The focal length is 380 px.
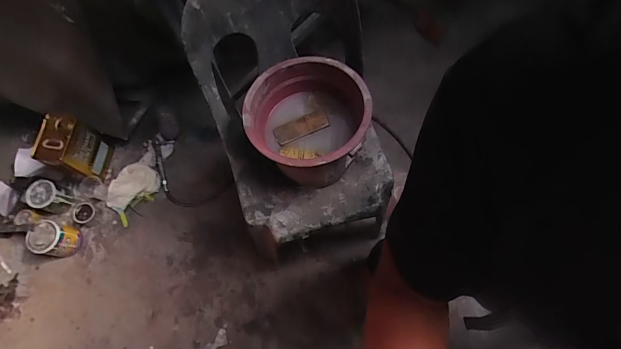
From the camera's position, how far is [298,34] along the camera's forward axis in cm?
108.7

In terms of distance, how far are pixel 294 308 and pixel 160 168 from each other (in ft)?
2.449

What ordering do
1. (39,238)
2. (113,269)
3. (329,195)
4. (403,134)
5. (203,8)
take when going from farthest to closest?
1. (403,134)
2. (113,269)
3. (39,238)
4. (329,195)
5. (203,8)

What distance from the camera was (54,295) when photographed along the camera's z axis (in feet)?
4.422

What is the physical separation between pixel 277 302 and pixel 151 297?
45.1 cm

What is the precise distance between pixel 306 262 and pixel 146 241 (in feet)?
2.038

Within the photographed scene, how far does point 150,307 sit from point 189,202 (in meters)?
0.399

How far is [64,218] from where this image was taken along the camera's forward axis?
1.427m

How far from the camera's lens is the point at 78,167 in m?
1.348

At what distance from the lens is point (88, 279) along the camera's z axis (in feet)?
4.524

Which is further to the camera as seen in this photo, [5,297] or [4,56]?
[5,297]

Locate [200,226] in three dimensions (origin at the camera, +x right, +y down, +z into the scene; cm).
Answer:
(-41.9, 19.8, 143.1)

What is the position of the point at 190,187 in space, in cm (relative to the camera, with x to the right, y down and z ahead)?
(-47.1, 5.1, 147.2)

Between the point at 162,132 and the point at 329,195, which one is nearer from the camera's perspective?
the point at 329,195

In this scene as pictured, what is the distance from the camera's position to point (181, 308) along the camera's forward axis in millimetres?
1325

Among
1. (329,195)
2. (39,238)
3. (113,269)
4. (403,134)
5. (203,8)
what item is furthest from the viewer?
(403,134)

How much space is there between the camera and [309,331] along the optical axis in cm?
130.8

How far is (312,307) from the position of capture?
1322mm

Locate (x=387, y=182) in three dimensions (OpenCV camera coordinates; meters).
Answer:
(0.204, 0.021, 0.996)

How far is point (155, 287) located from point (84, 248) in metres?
0.313

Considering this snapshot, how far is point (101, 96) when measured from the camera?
125.5 centimetres

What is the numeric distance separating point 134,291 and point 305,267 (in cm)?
62.2
